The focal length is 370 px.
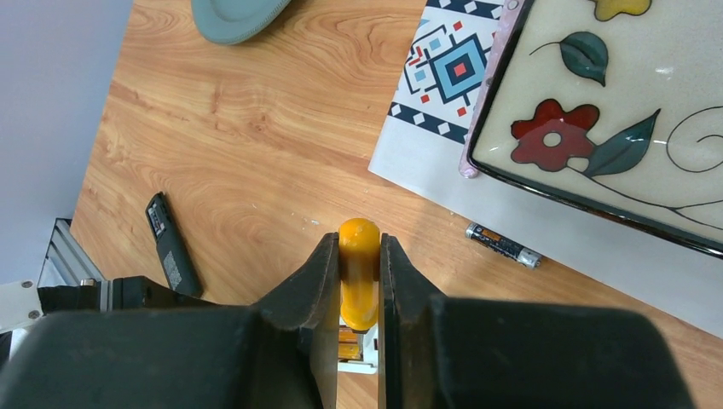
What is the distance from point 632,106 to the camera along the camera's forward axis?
17.3 cm

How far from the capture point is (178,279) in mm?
378

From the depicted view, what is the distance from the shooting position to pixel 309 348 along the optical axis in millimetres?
59

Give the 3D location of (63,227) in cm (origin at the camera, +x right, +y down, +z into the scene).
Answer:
(-51.7, 4.5, 63.5)

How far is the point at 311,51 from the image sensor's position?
32.7 cm

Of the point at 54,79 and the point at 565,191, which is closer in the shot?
the point at 565,191

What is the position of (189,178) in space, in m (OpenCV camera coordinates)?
(-0.193, -0.028, 0.418)

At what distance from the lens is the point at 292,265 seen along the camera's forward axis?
1.006 feet

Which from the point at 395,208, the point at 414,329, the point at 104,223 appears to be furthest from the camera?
the point at 104,223

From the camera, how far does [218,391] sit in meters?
0.032

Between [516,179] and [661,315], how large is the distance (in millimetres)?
89

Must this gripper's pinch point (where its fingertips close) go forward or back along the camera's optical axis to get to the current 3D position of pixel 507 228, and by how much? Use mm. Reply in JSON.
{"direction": "forward", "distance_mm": 57}

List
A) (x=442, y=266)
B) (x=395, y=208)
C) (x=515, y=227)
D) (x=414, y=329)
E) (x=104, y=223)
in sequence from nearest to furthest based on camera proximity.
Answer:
(x=414, y=329), (x=515, y=227), (x=442, y=266), (x=395, y=208), (x=104, y=223)

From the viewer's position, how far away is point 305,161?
1.028 ft

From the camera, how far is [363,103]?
285 mm

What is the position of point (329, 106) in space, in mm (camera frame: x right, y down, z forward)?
(-24, -81, 306)

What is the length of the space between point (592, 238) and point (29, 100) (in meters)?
0.752

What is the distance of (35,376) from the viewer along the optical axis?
0.032 metres

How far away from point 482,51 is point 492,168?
83mm

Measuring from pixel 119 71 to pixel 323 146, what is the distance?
1.567 ft

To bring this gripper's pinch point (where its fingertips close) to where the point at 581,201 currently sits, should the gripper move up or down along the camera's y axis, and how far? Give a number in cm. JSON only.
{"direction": "up", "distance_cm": 1.8}

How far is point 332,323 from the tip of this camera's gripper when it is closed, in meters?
0.058

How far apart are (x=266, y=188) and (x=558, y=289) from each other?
247 millimetres

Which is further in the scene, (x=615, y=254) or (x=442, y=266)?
(x=442, y=266)

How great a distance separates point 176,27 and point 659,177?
0.548 metres

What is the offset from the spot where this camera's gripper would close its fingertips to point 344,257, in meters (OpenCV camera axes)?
(0.001, 0.002, -0.020)

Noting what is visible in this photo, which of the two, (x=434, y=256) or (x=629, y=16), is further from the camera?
(x=434, y=256)
